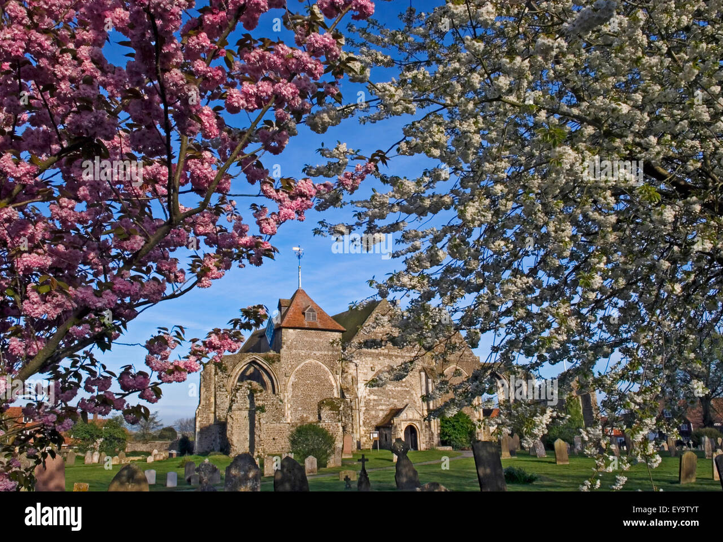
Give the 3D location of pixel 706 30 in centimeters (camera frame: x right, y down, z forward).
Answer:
(416, -290, 621)

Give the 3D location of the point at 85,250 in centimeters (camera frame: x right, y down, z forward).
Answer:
(-279, -20, 524)

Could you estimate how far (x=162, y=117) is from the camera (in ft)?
14.3

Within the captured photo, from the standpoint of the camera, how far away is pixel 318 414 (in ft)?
113

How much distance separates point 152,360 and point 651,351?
561 centimetres

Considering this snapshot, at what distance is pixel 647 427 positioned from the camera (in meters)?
5.46

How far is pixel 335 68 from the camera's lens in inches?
194

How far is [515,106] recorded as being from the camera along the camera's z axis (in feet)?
18.9

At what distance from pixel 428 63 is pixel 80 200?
5.44 meters

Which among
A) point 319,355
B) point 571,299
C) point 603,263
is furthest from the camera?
point 319,355

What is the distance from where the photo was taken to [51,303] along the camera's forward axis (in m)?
4.60

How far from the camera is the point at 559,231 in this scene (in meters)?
5.99

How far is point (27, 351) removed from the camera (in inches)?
190

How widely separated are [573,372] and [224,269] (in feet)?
15.3

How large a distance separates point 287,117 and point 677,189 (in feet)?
17.6

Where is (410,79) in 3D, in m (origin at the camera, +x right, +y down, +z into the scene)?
(0.60, -2.31, 6.24)

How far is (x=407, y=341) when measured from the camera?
7007 millimetres

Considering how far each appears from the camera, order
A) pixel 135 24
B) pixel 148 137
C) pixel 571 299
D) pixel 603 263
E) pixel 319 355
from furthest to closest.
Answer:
pixel 319 355 > pixel 571 299 > pixel 603 263 > pixel 148 137 > pixel 135 24

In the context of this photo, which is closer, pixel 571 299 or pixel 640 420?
pixel 640 420

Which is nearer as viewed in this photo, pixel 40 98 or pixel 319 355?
pixel 40 98

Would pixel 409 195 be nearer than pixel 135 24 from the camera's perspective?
No

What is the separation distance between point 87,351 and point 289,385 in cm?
2998

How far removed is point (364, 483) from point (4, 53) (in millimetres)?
11241
